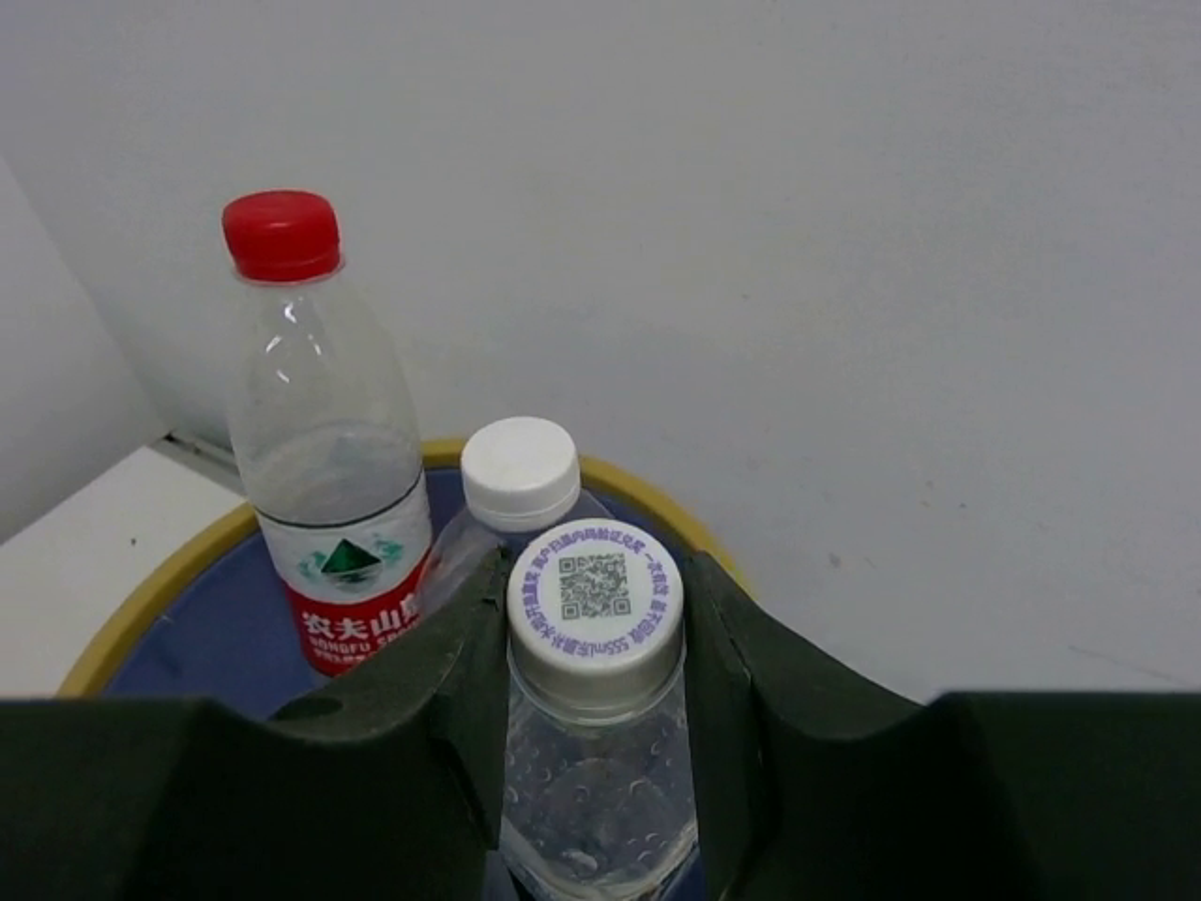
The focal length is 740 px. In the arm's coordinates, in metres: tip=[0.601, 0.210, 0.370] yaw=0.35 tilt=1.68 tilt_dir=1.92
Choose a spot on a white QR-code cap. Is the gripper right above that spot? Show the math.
White QR-code cap: at (595, 597)
Going straight down, the gripper lands at: (600, 567)
Error right in the image ~ 0.000 m
Error up in the image ~ -0.021 m
Image right, in the arm's axes = (cos(yaw), sin(yaw)) = (cos(0.35), sin(0.35)) = (0.939, 0.343)
Image up, in the arm's axes = (-sin(yaw), cos(yaw)) = (-0.343, 0.939)
Move = error right * image right + error up * image up = 0.000 * (0.939, 0.343) + (-0.021) * (-0.343, 0.939) = (0.007, -0.020) m
Target = tip + move = (0.601, 0.210) + (0.007, -0.020) = (0.608, 0.190) m
Length of the move = sqrt(0.007**2 + (-0.020)**2) = 0.021 m
Lined up (within 0.02 m)? 0.021 >= 0.02, so no
